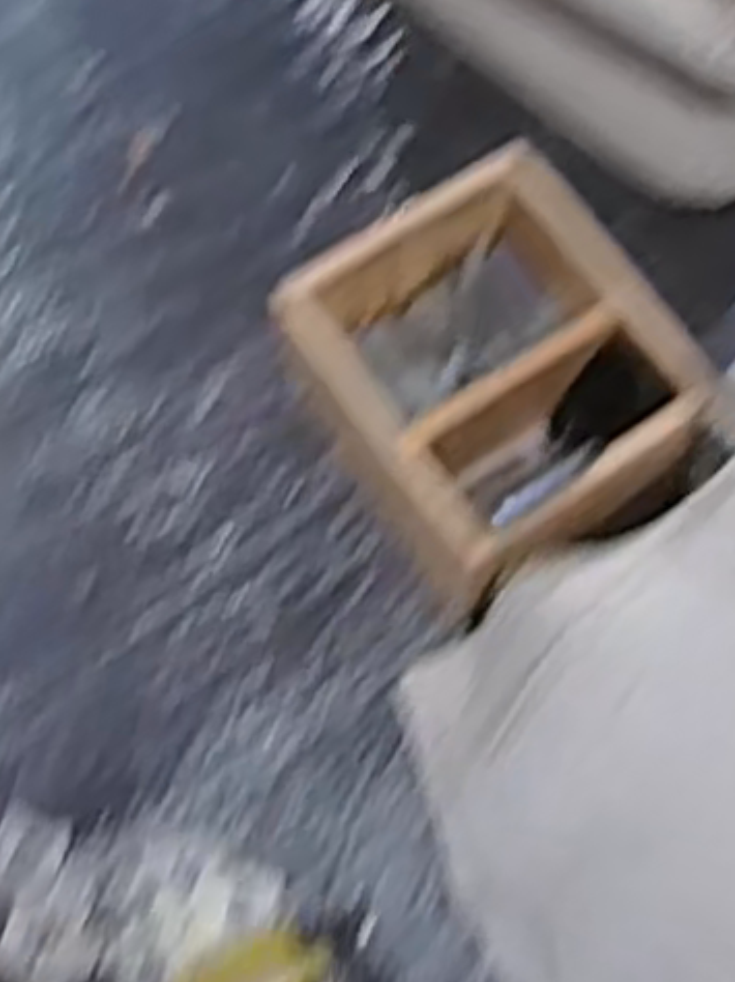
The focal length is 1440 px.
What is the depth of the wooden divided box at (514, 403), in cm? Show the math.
Opposite edges: (404, 204), (604, 536)
Actual span ≈ 24.7 cm
Span in pixels = √((604 - 404)² + (536 - 204)²) = 388 px
Depth = focal length · actual span / span in pixels = 1440 · 24.7 / 388 = 91.7 cm
